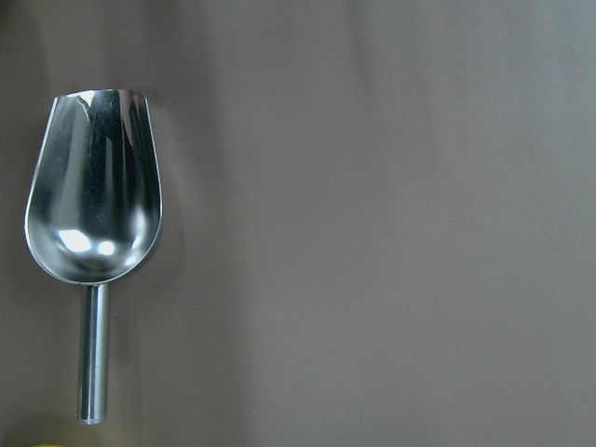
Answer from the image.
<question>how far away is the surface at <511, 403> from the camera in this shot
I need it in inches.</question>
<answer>Roughly 13.6 inches</answer>
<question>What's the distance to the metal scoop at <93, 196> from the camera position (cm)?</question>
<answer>Roughly 31.8 centimetres</answer>
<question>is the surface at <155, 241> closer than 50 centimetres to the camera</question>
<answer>Yes</answer>
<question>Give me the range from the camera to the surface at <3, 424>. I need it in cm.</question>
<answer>Roughly 35.8 centimetres</answer>
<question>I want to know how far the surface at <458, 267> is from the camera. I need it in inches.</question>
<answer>Roughly 13.3 inches</answer>
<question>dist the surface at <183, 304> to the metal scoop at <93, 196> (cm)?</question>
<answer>Roughly 10.8 centimetres</answer>
